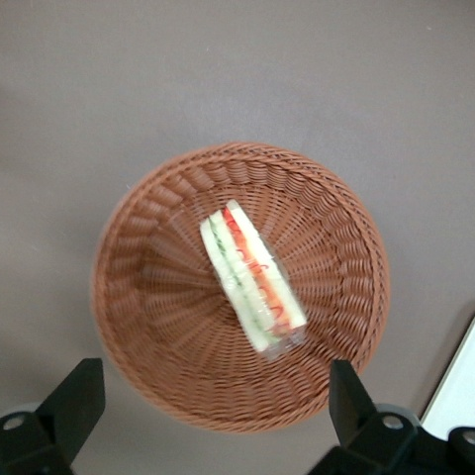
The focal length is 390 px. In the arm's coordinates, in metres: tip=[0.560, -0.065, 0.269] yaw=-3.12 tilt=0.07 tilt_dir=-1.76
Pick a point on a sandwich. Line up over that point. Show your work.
Sandwich: at (252, 275)
Going straight down, the gripper lands at: (230, 284)
Error right in the image ≈ 0.020 m
Error up in the image ≈ 0.008 m
Image right, in the arm's axes = (cos(yaw), sin(yaw)) = (cos(-3.12), sin(-3.12)) = (-1.000, -0.022)
Image up, in the arm's axes = (-sin(yaw), cos(yaw)) = (0.022, -1.000)
Move = error right · image right + error up · image up = 0.020 · (-1.000, -0.022) + 0.008 · (0.022, -1.000) = (-0.020, -0.008) m
Goal = tip + move = (0.560, -0.065) + (-0.020, -0.008) = (0.540, -0.073) m
Length of the move = √((-0.020)² + (-0.008)²) = 0.022 m
Lined up to begin with (within 0.02 m)? 0.022 ≥ 0.02, so no
